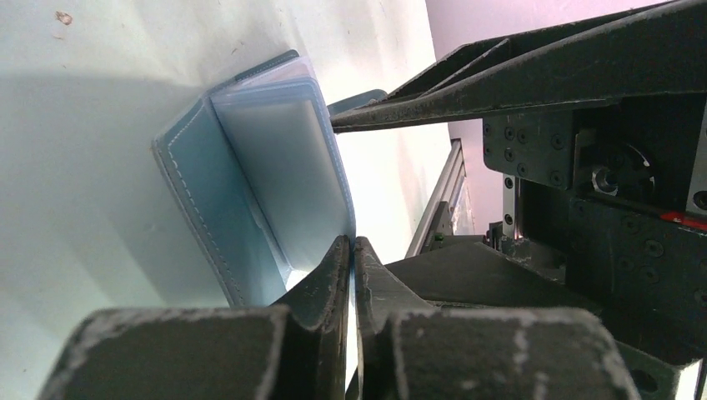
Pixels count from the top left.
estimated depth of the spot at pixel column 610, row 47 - 9.5 centimeters.
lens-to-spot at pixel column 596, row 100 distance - 10.2 centimeters.
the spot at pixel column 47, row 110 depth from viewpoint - 10.6 centimeters.
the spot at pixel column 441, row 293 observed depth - 14.9 centimeters.
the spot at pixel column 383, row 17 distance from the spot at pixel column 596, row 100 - 31.1 centimeters.
